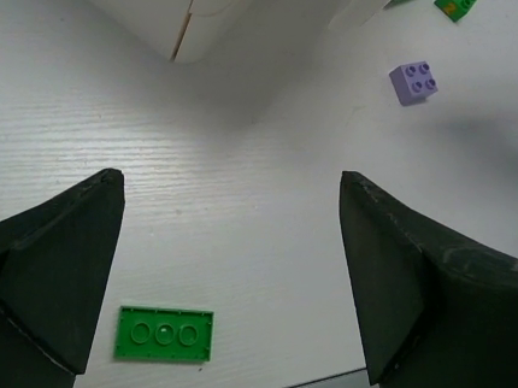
Query: Reading the scene right to left like a line of text, which comes first, the green brick seen at (149, 333) or the purple brick seen at (415, 83)?
A. the green brick
B. the purple brick
Result: B.
Query: Numbering the items starting from the image's left edge, which gets number 1, the purple brick seen at (415, 83) or the green brick seen at (149, 333)?
A. the green brick
B. the purple brick
Result: A.
